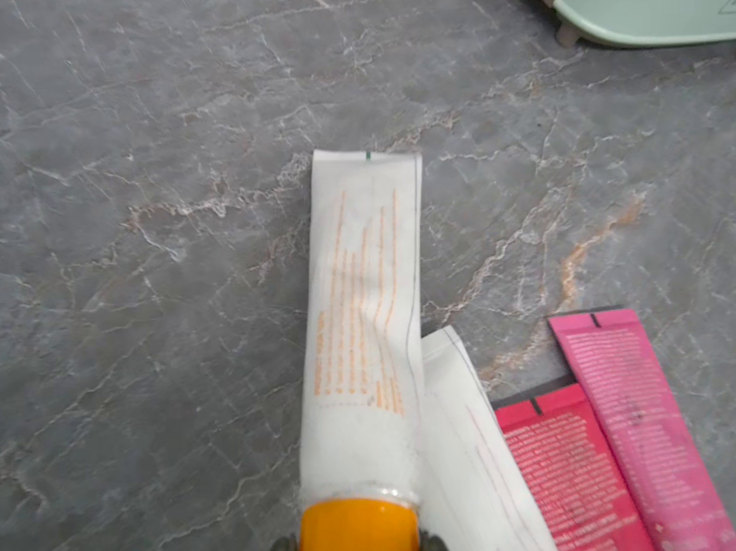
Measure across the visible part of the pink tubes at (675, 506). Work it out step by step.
Actual span ≈ 3.0 cm
Endpoints: (643, 521), (714, 488)
Span in pixels = sqrt((714 - 643)^2 + (521 - 488)^2) = 78 px
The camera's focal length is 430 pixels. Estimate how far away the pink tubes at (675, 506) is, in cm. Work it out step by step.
Distance from the camera = focal length * actual span / span in pixels = 430 * 3.0 / 78 = 16.5 cm
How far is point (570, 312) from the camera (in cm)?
19.8
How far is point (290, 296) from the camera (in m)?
0.168
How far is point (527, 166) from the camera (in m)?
0.225
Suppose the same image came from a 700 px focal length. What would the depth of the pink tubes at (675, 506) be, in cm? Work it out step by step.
Distance from the camera = focal length * actual span / span in pixels = 700 * 3.0 / 78 = 26.9 cm
